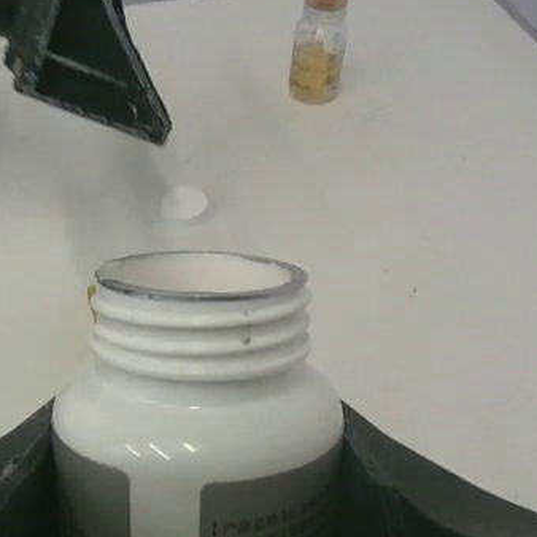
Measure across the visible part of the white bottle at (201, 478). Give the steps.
Actual size ≈ 4.3 cm
Opposite edges: (59, 478), (334, 478)
Apparent size = 334 − 59 = 275 px
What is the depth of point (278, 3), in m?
0.734
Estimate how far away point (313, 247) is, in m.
0.510
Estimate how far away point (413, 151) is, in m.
0.579
